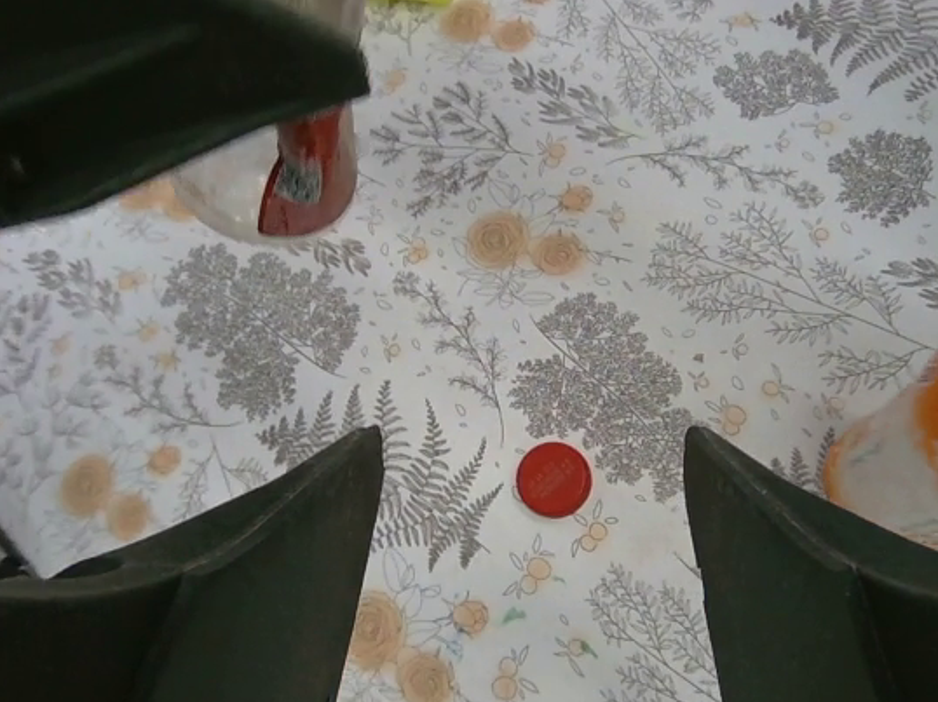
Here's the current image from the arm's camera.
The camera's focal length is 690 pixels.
Query: What's the camera's distance to the round red plastic cap?
a: 3.773 m
b: 0.796 m
c: 1.733 m
d: 0.365 m
Result: d
Query: can u tell if the round red plastic cap is left or right of gripper
a: right
b: left
Result: a
